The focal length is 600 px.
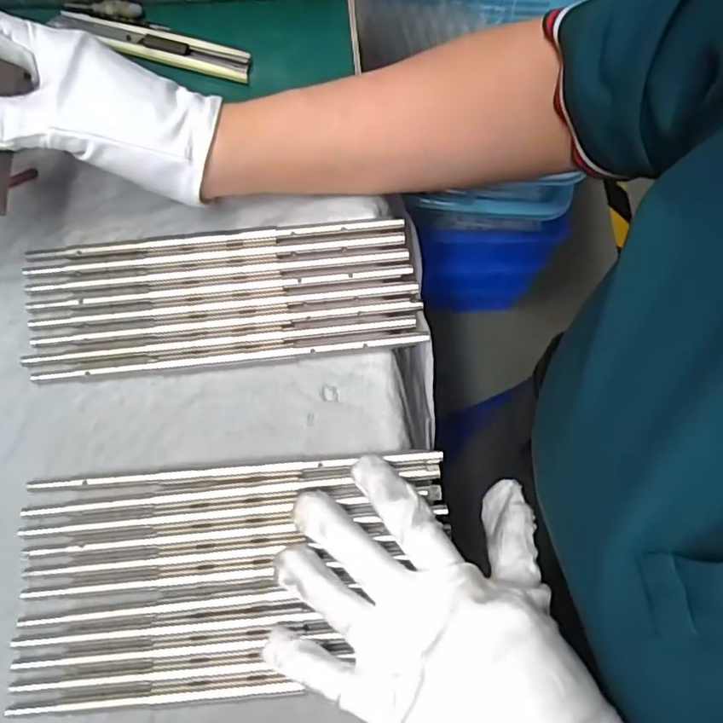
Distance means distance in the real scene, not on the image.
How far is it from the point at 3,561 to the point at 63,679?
6.6 centimetres

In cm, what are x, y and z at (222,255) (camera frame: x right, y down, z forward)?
(-7.8, -6.0, 33.8)

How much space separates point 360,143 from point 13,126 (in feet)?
0.524

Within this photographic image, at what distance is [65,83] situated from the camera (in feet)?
0.878

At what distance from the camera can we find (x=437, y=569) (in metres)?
0.275

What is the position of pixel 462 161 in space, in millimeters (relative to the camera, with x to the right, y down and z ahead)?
(56, -110, 331)

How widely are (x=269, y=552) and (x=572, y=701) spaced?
5.88 inches

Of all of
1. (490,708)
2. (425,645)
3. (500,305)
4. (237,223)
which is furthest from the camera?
(500,305)

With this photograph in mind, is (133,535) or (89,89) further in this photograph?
(133,535)

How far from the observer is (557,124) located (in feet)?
1.042

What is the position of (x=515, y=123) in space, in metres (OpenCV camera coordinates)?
(0.081, -0.126, 0.317)

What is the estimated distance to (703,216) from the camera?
0.214 metres

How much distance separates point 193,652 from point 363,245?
22.8cm

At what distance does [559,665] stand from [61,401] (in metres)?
0.276

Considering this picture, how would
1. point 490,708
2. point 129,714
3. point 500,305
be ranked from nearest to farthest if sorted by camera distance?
1. point 490,708
2. point 129,714
3. point 500,305

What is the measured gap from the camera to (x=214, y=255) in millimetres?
338

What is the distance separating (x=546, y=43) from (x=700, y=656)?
28.1 cm

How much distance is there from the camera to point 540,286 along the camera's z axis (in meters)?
1.058

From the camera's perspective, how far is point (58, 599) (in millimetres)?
300

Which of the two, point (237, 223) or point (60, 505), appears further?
point (237, 223)

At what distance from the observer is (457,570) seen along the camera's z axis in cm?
27.4

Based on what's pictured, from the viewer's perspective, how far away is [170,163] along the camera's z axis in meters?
0.290

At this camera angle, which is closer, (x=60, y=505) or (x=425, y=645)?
(x=425, y=645)
